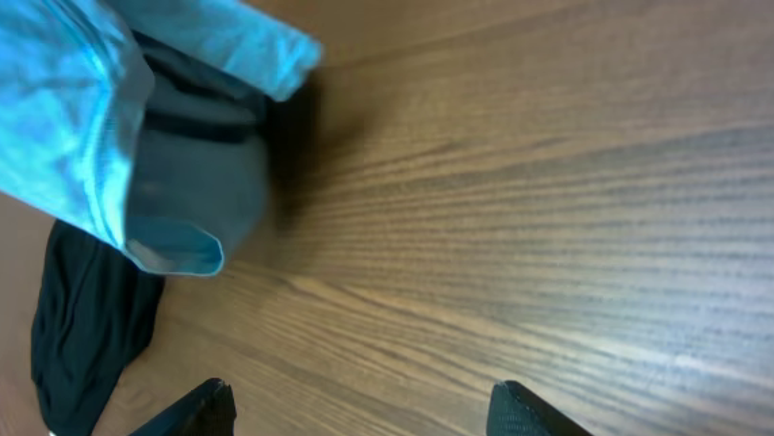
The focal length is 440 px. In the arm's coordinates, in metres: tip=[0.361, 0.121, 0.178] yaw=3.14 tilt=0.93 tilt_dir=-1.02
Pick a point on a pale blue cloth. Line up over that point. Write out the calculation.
Pale blue cloth: at (43, 76)
Spot straight below the gripper: (559, 393)
Gap right in the picture ≈ -0.183 m
Gap up in the picture ≈ 0.155 m
Picture right, in the arm's axes = (cos(yaw), sin(yaw)) = (cos(3.14), sin(3.14)) = (-1.000, 0.002)
Picture up, in the arm's axes = (-sin(yaw), cos(yaw)) = (-0.002, -1.000)
Move = gap right × picture right + gap up × picture up = -0.183 × (-1.000, 0.002) + 0.155 × (-0.002, -1.000) = (0.183, -0.155) m
Target = tip + move = (0.361, 0.121) + (0.183, -0.155) = (0.544, -0.034) m
Distance to move = √(0.183² + (-0.155)²) = 0.240 m
Lined up before moving (within 0.02 m)? 0.240 ≥ 0.02, so no
